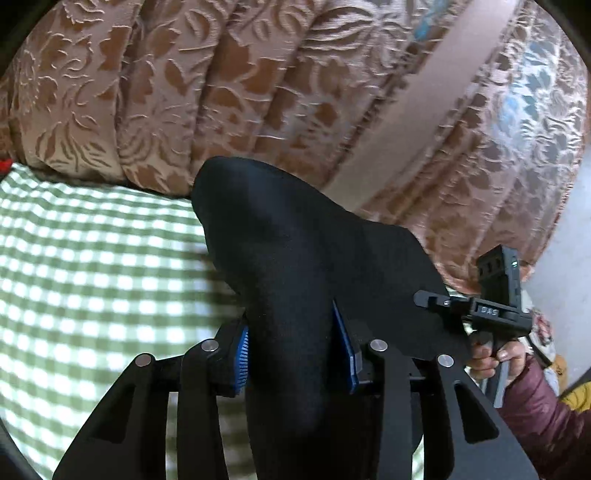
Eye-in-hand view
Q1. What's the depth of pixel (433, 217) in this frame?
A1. approx. 49.7 centimeters

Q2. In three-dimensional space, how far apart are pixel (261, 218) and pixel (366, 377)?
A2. approx. 9.0 centimeters

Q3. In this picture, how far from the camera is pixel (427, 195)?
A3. approx. 43.4 centimeters

